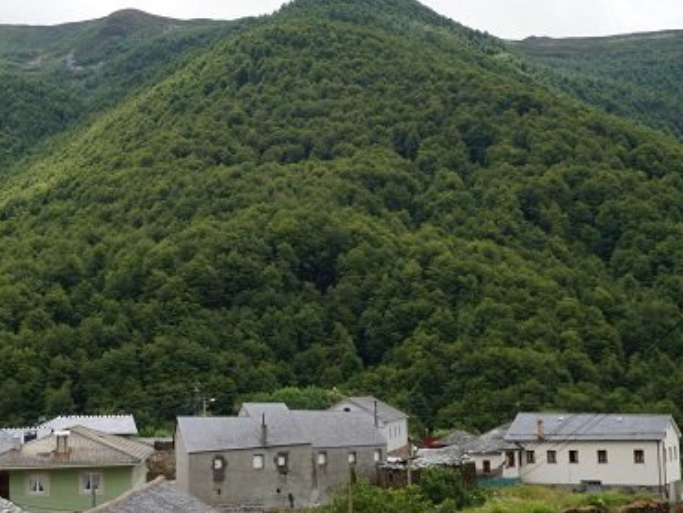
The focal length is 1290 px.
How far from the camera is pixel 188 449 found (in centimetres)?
5189

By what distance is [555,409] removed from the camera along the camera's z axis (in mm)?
80088

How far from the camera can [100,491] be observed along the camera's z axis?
4214cm

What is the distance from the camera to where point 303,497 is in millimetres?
55958

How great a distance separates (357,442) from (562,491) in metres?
9.31

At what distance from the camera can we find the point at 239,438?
54.3m

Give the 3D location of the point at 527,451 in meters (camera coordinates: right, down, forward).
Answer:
(8.63, 9.03, 59.96)

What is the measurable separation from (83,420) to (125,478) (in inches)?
677

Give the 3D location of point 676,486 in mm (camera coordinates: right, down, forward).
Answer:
(15054, 10319, 58359)

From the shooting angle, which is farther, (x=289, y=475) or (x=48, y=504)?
(x=289, y=475)

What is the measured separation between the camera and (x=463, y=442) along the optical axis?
224 feet

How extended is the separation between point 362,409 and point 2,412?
928 inches

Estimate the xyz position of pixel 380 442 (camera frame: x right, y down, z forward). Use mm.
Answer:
(1810, 8533, 59274)

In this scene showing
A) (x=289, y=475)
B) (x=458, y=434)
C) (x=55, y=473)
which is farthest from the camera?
(x=458, y=434)

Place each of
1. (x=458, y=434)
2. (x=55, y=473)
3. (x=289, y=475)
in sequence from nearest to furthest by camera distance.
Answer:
(x=55, y=473), (x=289, y=475), (x=458, y=434)

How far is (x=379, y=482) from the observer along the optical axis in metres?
54.9

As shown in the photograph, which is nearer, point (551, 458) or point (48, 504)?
point (48, 504)

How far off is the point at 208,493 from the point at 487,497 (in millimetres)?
11359

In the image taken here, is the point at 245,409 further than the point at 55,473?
Yes

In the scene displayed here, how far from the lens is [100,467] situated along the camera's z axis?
42.0 meters

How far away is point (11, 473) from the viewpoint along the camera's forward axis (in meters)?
41.0

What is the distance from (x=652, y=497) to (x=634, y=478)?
2.64 metres

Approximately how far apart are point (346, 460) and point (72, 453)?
59.7 feet
